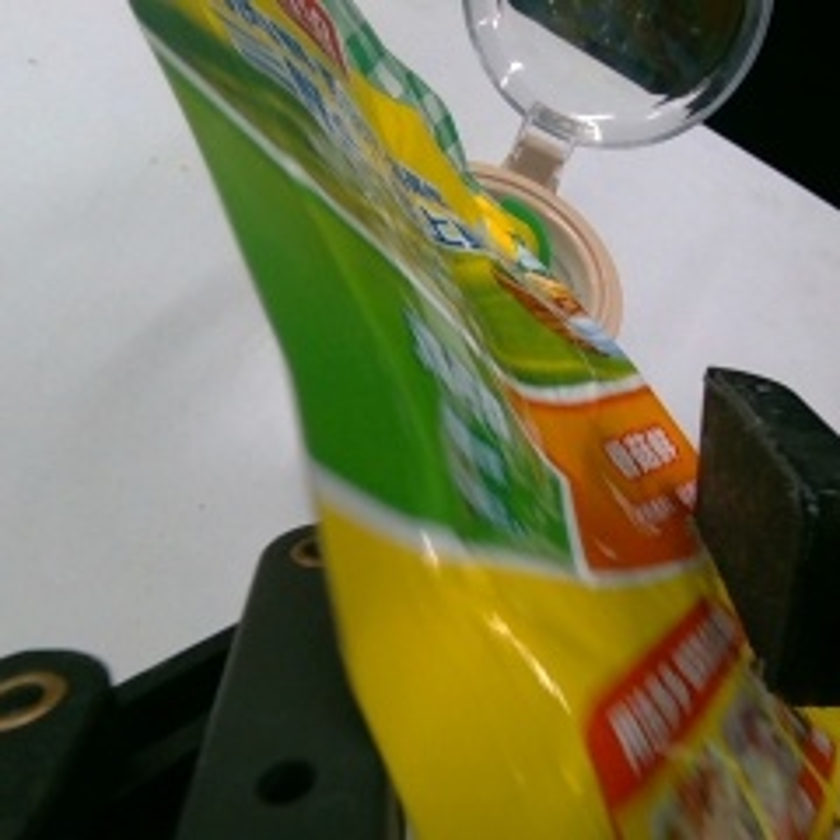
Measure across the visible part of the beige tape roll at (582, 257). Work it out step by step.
Actual size ~ 5.6 cm
Edge pixels: (505, 168), (622, 308)
Size in pixels = sqrt((622 - 505)**2 + (308 - 168)**2) = 182 px
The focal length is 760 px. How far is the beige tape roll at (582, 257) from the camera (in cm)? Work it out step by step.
Distance = focal length * actual size / size in pixels = 760 * 5.6 / 182 = 23.4 cm
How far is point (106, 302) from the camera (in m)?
0.266
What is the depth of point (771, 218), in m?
0.414
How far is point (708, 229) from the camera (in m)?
0.392
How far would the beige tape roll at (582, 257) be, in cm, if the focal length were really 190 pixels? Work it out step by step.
Distance = focal length * actual size / size in pixels = 190 * 5.6 / 182 = 5.8 cm
